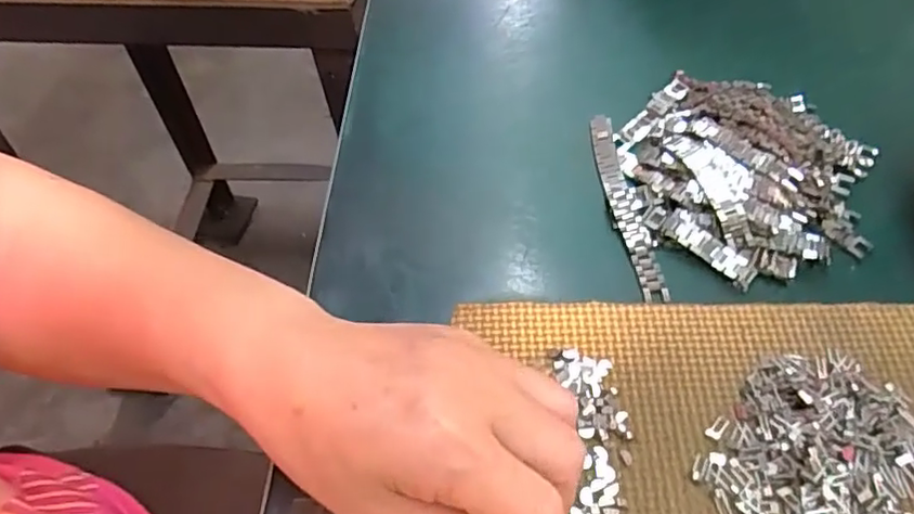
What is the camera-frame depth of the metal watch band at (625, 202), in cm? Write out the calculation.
Opposite edges: (592, 119), (659, 304)
Physical size across the view ≈ 11.0 cm
Apparent size = √((659 - 592)² + (304 - 119)²) = 197 px
Focal length ≈ 650 px
Depth = focal length × physical size / apparent size = 650 × 11.0 / 197 = 36.3 cm
